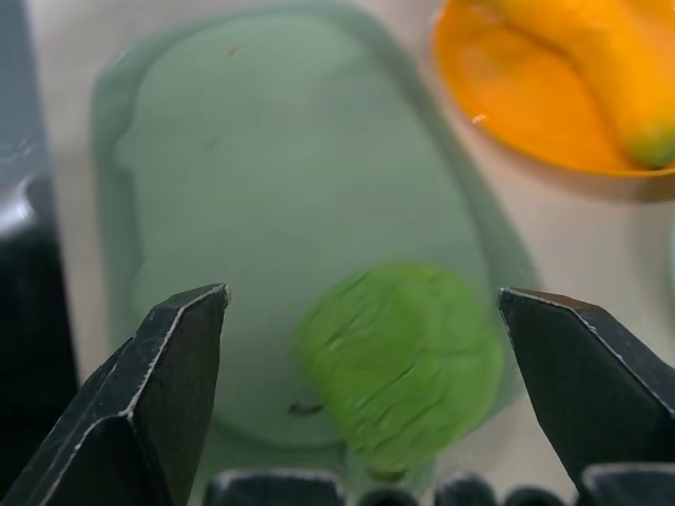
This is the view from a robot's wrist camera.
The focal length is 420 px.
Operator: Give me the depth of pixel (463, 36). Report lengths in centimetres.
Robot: 27.2 cm
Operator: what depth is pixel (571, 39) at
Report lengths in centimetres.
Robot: 25.9 cm
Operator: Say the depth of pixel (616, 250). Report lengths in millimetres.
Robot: 213 mm
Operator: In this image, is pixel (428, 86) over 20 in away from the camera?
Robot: no
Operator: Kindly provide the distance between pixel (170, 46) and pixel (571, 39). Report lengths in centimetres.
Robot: 26.2 cm
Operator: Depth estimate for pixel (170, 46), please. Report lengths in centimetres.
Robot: 28.5 cm
